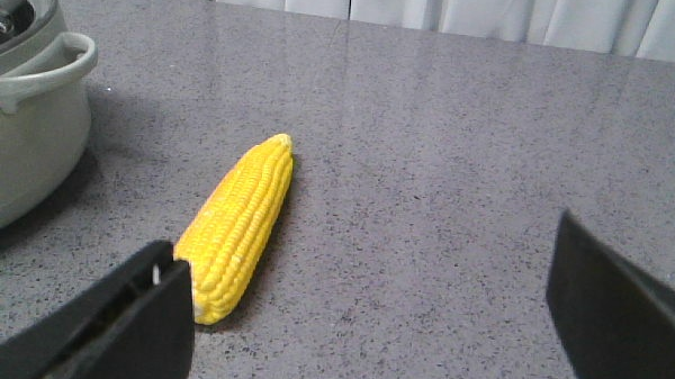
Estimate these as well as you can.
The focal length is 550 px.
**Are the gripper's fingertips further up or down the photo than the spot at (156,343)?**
up

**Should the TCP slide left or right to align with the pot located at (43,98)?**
left

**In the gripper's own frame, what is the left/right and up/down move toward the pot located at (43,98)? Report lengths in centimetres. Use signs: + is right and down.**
(-20.6, 3.9)

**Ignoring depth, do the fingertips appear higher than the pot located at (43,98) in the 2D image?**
no

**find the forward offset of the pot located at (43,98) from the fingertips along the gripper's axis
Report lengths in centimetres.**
24.2

